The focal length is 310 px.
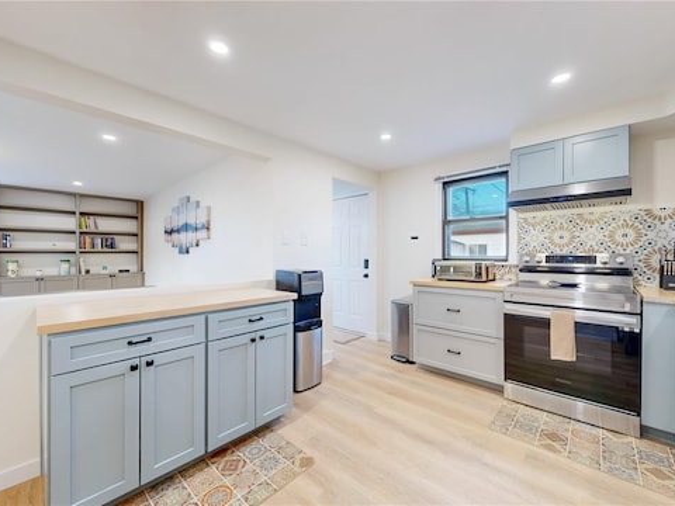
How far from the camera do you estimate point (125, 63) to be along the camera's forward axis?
6.08ft

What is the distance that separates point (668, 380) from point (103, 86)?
3992 mm

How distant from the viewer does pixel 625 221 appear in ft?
8.31

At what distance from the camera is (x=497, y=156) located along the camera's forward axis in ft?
10.7

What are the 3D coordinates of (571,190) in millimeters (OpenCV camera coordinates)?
(1912, -511, 2501)

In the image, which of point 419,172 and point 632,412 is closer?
point 632,412

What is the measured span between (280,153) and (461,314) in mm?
2311

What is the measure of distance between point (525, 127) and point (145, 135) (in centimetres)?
357

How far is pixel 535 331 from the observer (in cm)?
237

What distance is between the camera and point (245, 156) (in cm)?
289

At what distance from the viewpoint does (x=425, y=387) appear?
9.15 ft

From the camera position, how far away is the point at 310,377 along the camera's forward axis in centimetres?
277

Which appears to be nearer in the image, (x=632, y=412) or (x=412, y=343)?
(x=632, y=412)

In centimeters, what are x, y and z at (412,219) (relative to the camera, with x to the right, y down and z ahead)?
(98, -43, 401)

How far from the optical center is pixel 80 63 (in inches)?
72.9

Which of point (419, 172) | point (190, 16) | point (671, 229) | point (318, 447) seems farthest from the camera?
point (419, 172)

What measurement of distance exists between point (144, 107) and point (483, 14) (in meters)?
2.14

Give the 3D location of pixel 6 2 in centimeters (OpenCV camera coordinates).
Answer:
(-149, -113, 140)

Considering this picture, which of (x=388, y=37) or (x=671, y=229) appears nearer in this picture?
(x=388, y=37)

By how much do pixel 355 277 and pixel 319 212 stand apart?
4.88ft

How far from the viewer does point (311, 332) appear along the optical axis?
110 inches

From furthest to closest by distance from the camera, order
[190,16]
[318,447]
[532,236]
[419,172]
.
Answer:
1. [419,172]
2. [532,236]
3. [318,447]
4. [190,16]

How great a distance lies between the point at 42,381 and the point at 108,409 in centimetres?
31
